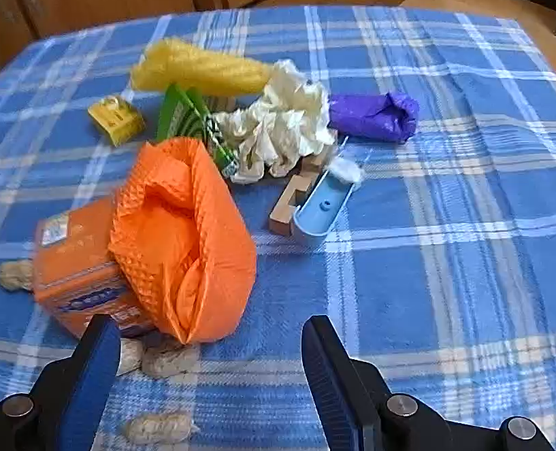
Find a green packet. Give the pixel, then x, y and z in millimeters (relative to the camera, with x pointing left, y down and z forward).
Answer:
(187, 118), at (51, -61, 232)

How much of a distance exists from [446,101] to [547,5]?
80.74 inches

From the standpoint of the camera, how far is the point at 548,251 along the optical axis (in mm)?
188

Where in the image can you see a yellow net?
[197, 67]

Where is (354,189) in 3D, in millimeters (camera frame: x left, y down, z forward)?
(-41, -19, 222)

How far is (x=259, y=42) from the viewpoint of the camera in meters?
0.343

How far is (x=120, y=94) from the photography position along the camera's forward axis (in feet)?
1.035

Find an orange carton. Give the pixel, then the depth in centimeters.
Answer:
[78,275], 14.5 centimeters

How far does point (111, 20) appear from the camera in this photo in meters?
0.738

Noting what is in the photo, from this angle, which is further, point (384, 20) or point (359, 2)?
point (359, 2)

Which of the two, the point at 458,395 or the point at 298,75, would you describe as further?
the point at 298,75

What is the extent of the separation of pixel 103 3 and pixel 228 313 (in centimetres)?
79.6

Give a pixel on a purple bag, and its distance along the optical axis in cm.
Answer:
(374,115), 23.4 cm

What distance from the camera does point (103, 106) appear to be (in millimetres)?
278

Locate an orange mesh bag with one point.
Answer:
[184,241]

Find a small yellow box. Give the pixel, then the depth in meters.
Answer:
[116,118], 0.267 meters

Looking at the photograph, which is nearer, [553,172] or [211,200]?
[211,200]

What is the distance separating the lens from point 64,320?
15.4cm

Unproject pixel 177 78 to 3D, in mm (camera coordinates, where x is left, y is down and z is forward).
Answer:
(55, -84, 224)

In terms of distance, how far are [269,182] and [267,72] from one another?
0.204 feet

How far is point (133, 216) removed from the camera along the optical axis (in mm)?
147

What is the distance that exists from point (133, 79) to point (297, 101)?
0.376 feet

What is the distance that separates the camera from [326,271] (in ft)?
0.646
